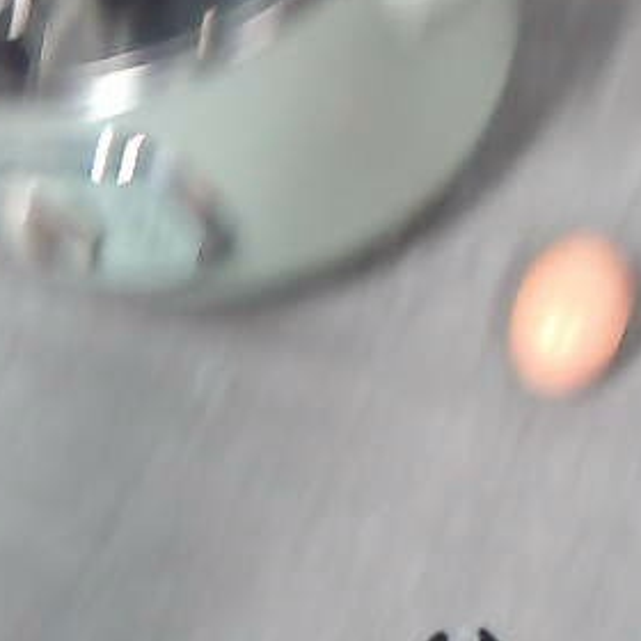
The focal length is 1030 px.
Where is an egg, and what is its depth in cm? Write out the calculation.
Position in the image: (578, 289)
Opposite edges: (519, 294), (623, 336)
Size in the image = √((623 − 519)² + (336 − 294)²) = 112 px
True size ≈ 4.2 cm
Depth = focal length × true size / size in the image = 1030 × 4.2 / 112 = 38.6 cm
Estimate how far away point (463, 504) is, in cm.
39.4
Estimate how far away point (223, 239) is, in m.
0.388
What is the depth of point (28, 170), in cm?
36.1
